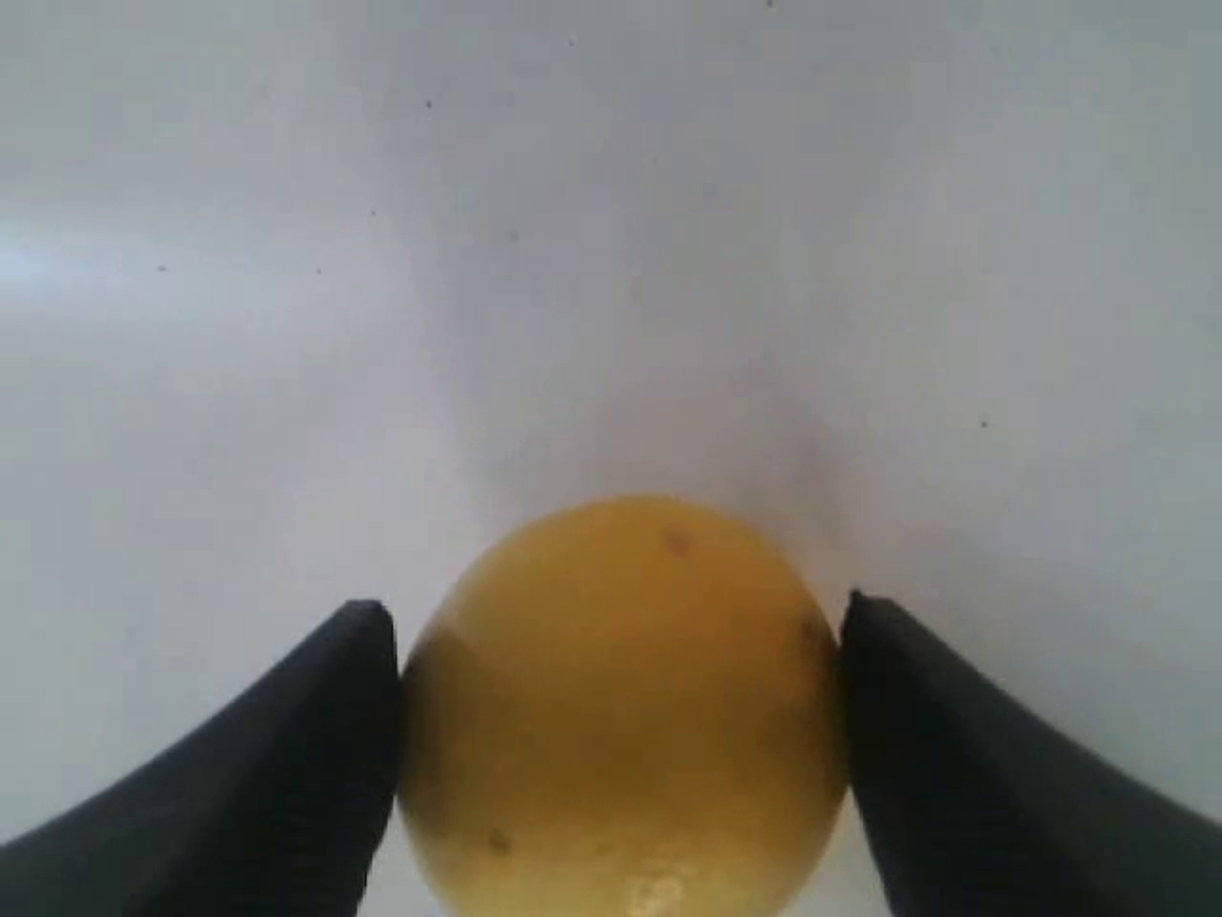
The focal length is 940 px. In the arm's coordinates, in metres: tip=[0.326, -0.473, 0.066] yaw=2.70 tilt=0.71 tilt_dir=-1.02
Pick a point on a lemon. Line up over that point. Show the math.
Lemon: pixel (621, 707)
Going straight down, the gripper lands at: (620, 666)
Gap right in the image ≈ 0.011 m
Gap up in the image ≈ 0.001 m
Image right, in the arm's axes = (cos(yaw), sin(yaw)) = (cos(2.70), sin(2.70)) = (-0.904, 0.427)
Image up, in the arm's axes = (-sin(yaw), cos(yaw)) = (-0.427, -0.904)
Move = gap right · image right + gap up · image up = 0.011 · (-0.904, 0.427) + 0.001 · (-0.427, -0.904) = (-0.010, 0.004) m
New position = tip + move = (0.326, -0.473) + (-0.010, 0.004) = (0.316, -0.469) m
Distance to move = √((-0.010)² + 0.004²) = 0.011 m
Lined up before the move (within 0.02 m)? 0.011 < 0.02, so yes
